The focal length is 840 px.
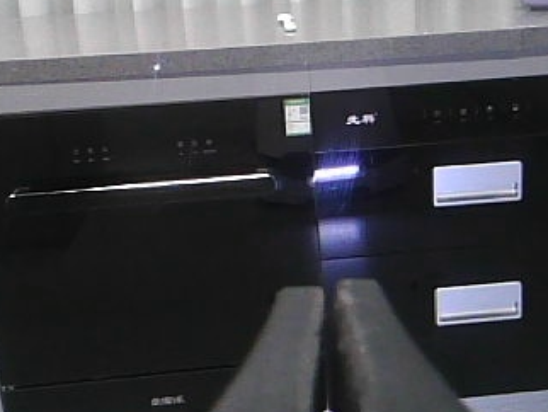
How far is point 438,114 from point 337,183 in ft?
0.696

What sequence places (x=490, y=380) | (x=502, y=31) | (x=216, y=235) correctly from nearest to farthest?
1. (x=502, y=31)
2. (x=216, y=235)
3. (x=490, y=380)

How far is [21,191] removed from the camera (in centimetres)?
144.8

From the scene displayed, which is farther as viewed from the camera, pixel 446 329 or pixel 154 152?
pixel 446 329

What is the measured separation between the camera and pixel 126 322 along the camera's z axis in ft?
5.052

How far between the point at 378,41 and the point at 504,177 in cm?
34.4

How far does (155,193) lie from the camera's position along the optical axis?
1.459 meters

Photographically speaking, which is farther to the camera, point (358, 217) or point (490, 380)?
point (490, 380)

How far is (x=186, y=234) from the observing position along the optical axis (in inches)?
58.62

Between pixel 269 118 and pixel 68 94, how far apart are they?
0.333m

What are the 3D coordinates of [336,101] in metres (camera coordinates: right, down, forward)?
(0.106, -0.179, 1.428)

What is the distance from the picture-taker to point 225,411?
0.285 ft

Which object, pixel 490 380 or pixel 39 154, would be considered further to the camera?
pixel 490 380

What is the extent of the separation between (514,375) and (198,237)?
0.667m

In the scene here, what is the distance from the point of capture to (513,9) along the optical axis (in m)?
1.587

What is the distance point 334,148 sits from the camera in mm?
1456

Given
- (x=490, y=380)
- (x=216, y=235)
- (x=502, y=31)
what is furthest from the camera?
(x=490, y=380)

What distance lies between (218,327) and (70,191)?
1.186 feet

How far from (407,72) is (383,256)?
34.1cm

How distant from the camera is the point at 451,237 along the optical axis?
1526 mm

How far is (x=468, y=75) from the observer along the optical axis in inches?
55.93

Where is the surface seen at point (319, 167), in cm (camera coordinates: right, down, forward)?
(7.9, -6.6, 146.7)

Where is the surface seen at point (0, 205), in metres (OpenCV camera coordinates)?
(-0.456, -0.004, 1.453)
